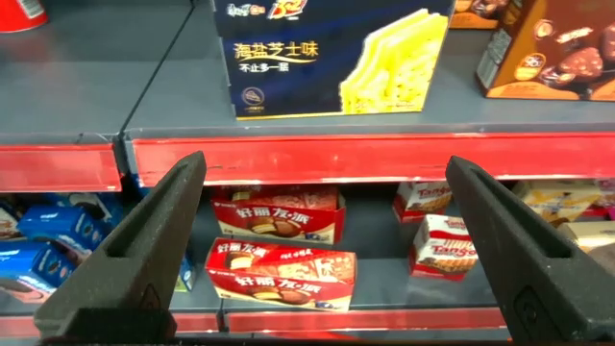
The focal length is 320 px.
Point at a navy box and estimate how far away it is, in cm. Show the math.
Location: (336, 53)
Opposite edges: (224, 59), (437, 59)
Apparent size = 437 - 224 = 213 px
Actual size ≈ 16.1 cm
Depth = focal length · actual size / apparent size = 320 · 16.1 / 213 = 24.2 cm
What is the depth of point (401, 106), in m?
0.270
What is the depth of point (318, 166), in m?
0.272
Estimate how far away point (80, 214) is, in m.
0.568
